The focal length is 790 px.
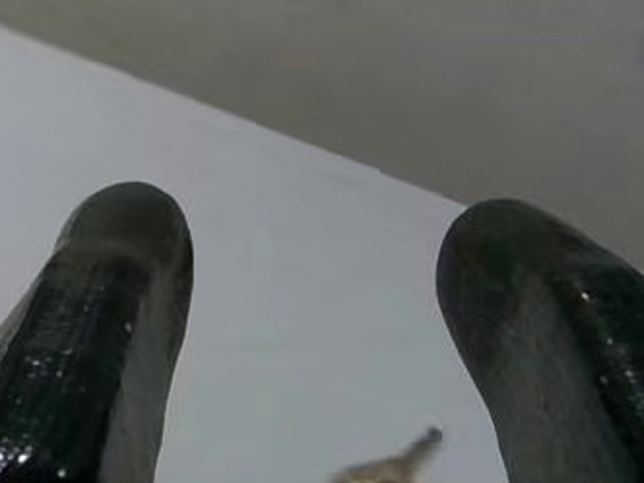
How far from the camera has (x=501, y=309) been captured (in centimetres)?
8.8

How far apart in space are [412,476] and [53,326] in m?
0.25

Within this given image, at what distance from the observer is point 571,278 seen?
0.254 feet

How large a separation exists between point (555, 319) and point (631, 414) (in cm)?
1.3

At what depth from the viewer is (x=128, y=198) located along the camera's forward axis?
0.09 metres

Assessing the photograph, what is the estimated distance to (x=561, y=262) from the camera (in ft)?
0.26

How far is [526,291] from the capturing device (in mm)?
83

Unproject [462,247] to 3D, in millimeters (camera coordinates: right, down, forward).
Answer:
(17, 0, 99)

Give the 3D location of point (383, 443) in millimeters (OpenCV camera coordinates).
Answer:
(23, 76, 309)

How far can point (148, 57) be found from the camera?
2.704ft

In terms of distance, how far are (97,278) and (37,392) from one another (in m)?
0.01

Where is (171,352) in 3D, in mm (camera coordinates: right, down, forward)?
(-17, 13, 91)

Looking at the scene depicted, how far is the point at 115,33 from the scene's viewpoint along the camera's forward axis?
2.695 feet

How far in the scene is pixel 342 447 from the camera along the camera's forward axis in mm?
302

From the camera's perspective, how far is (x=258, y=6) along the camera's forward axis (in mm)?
790

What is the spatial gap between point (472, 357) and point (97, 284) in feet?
0.16
